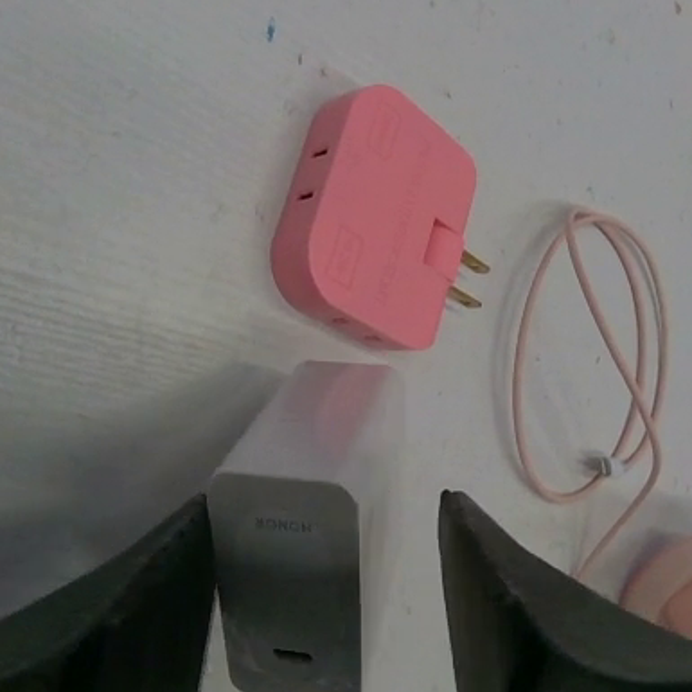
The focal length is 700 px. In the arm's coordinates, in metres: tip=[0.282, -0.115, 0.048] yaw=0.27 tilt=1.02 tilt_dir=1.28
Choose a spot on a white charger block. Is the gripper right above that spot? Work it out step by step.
White charger block: at (306, 525)
Where the gripper would land: (332, 502)
Offset right in the image ≈ -0.018 m
Offset up in the image ≈ 0.001 m
Image right, in the arm's axes = (cos(yaw), sin(yaw)) = (cos(0.27), sin(0.27)) = (0.964, 0.267)
Image up, in the arm's axes = (-sin(yaw), cos(yaw)) = (-0.267, 0.964)
Move = offset right × image right + offset up × image up = -0.018 × (0.964, 0.267) + 0.001 × (-0.267, 0.964) = (-0.018, -0.004) m
Goal = tip + move = (0.282, -0.115) + (-0.018, -0.004) = (0.264, -0.119) m
Distance to move = √((-0.018)² + (-0.004)²) = 0.018 m
Lined up (within 0.02 m)? 0.018 < 0.02, so yes
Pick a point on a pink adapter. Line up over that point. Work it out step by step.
Pink adapter: at (372, 214)
Where the gripper would land: (332, 502)
Offset right in the image ≈ 0.033 m
Offset up in the image ≈ 0.069 m
Image right, in the arm's axes = (cos(yaw), sin(yaw)) = (cos(0.27), sin(0.27)) = (0.964, 0.267)
Image up, in the arm's axes = (-sin(yaw), cos(yaw)) = (-0.267, 0.964)
Move = offset right × image right + offset up × image up = 0.033 × (0.964, 0.267) + 0.069 × (-0.267, 0.964) = (0.013, 0.075) m
Goal = tip + move = (0.282, -0.115) + (0.013, 0.075) = (0.295, -0.040) m
Distance to move = √(0.013² + 0.075²) = 0.076 m
Lined up before moving (within 0.02 m)? 0.076 ≥ 0.02, so no
